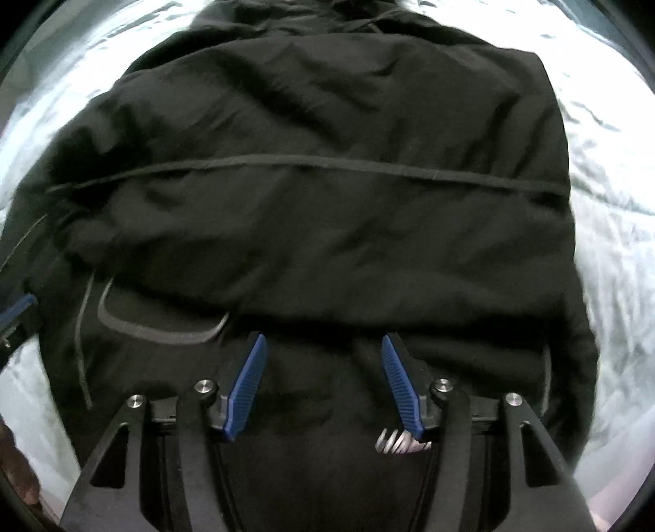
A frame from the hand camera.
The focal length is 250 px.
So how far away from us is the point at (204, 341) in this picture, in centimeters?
About 13.7 centimeters

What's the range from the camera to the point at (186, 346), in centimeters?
About 13.6 centimeters

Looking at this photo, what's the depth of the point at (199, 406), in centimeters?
About 6.3 centimeters

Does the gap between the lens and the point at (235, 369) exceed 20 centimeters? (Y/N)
N

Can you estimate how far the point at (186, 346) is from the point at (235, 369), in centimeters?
About 7.5 centimeters

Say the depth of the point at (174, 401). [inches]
About 2.6 inches

